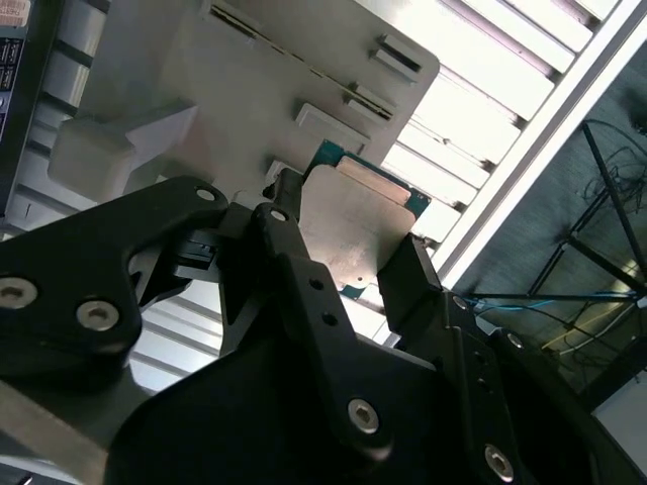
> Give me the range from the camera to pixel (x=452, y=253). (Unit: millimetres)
357mm.
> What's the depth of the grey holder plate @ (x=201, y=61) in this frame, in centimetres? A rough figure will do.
28cm.
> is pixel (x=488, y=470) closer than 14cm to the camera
Yes.
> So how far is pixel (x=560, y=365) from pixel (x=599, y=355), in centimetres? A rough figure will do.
15cm.
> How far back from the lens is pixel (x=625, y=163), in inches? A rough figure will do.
47in.
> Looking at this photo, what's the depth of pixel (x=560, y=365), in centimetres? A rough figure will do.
148cm.
